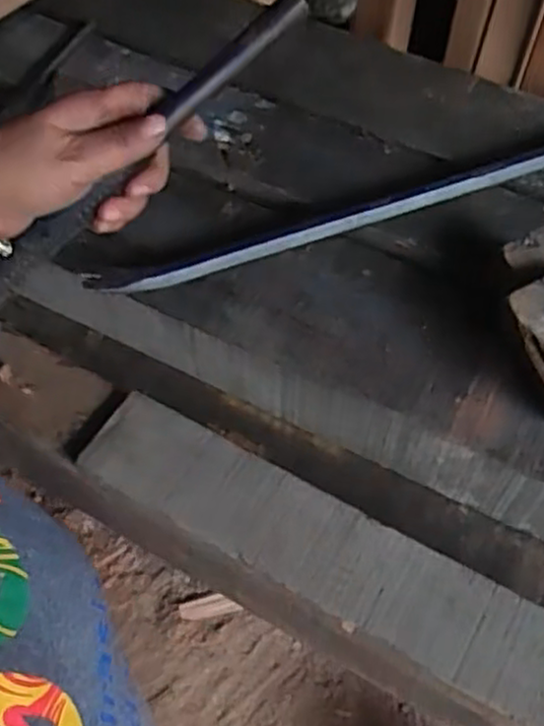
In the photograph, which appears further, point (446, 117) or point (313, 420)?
point (446, 117)

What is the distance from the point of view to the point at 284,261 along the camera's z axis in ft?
1.98

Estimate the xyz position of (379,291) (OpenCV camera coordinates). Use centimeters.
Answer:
(8.5, -5.6, 59.2)

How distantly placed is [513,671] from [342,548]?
0.434 ft

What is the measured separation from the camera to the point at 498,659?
452mm

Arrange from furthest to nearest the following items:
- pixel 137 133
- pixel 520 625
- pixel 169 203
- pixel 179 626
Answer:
1. pixel 179 626
2. pixel 169 203
3. pixel 520 625
4. pixel 137 133

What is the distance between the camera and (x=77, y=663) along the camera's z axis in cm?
28.2

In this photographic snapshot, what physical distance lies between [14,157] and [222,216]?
25.9cm

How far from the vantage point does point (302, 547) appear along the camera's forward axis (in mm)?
498

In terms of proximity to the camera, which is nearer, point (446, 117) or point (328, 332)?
point (328, 332)

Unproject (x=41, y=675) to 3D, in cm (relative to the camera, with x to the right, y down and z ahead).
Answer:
(-8.7, 11.8, 26.5)

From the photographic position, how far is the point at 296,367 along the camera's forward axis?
1.840 ft

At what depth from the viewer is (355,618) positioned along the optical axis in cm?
46.8

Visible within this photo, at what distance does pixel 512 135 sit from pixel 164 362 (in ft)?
1.21

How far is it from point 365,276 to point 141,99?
0.24 meters

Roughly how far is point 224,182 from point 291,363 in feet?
0.65

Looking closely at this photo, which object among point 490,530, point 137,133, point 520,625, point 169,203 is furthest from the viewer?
point 169,203

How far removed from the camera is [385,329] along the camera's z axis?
0.57 metres

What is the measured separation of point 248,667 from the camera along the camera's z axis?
124.0cm

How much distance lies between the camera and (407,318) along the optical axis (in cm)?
58.0

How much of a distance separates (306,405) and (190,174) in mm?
242

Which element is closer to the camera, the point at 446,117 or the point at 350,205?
the point at 350,205

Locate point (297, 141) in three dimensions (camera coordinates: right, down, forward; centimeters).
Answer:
(2.2, -19.9, 68.8)
